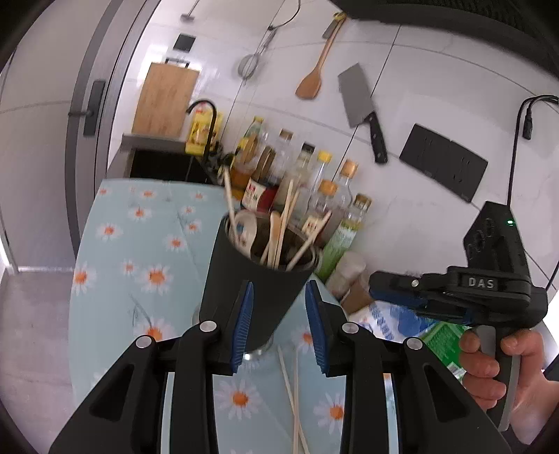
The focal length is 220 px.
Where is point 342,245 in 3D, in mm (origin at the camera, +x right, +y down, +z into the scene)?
(128, 25, 433)

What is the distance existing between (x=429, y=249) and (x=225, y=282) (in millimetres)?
359

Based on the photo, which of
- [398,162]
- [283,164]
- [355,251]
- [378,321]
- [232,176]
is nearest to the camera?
[378,321]

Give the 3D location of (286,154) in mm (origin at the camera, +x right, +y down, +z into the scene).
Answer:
(16, -214, 557)

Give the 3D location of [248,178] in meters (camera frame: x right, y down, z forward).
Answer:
(-0.099, -0.170, 0.645)

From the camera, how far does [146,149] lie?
795 millimetres

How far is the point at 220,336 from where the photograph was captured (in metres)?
0.075

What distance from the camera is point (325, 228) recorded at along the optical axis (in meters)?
0.473

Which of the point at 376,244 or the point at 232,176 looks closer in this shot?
the point at 376,244

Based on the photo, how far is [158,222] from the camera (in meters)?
0.419

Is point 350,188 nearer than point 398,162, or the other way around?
point 398,162

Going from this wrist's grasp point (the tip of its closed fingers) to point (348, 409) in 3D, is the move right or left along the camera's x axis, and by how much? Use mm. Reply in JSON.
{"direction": "right", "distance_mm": 20}

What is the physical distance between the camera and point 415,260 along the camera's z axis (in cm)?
35.8

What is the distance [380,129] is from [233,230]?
0.384m

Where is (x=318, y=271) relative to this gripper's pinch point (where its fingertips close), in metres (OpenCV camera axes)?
(0.083, 0.049, 0.338)

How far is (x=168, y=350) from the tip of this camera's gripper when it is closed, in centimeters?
7.8

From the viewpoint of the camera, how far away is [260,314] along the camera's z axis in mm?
205

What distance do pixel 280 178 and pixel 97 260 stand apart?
475 millimetres

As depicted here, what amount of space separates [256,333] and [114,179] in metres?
0.598

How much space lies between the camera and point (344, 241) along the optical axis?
0.430m

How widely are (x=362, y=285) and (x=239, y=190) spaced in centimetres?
47.6

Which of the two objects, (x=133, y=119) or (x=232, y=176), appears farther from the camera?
(x=133, y=119)

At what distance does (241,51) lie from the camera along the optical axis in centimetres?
79.2

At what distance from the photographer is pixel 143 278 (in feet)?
0.938

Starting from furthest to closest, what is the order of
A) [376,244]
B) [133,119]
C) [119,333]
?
[133,119] → [376,244] → [119,333]

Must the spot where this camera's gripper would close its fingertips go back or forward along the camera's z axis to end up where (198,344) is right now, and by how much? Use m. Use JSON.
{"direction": "back", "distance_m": 0.064}

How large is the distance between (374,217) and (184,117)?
96.7cm
